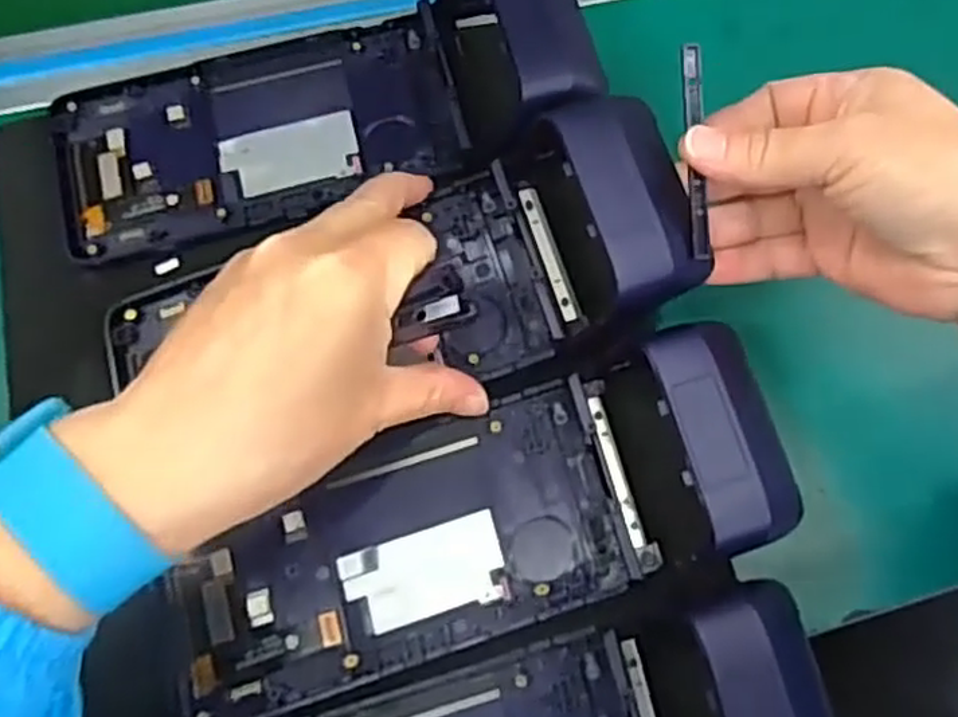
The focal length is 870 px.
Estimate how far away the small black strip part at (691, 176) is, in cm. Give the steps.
Edge pixels: (689, 43), (699, 256)
Actual size ≈ 7.4 cm
Apparent size = √((699 − 689)² + (256 − 43)²) = 213 px
Depth = focal length × actual size ÷ apparent size = 870 × 7.4 ÷ 213 = 30.2 cm
